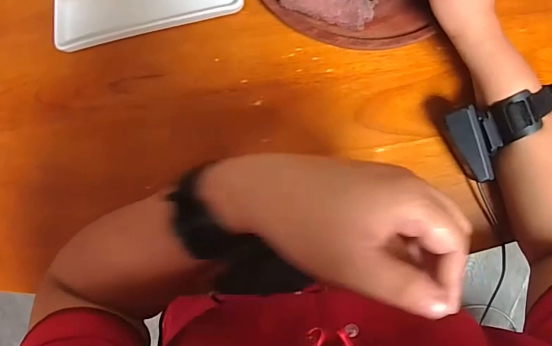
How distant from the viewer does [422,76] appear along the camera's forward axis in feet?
1.258

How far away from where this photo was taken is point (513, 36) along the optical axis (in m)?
0.376

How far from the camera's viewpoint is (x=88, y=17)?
0.401 m

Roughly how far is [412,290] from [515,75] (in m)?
0.210

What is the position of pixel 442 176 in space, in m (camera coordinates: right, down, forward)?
(0.153, 0.008, 0.383)

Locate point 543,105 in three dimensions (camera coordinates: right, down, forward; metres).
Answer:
(0.221, -0.045, 0.309)

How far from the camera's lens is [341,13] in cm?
35.1

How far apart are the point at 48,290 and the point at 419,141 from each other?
0.337 meters

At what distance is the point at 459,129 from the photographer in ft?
1.127

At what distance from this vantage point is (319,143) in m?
0.390

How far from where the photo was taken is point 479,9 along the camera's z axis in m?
0.302

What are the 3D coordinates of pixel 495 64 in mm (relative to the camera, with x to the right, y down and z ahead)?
(178, -80, 313)

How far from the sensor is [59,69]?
413 mm

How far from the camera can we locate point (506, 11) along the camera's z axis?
38.1 cm
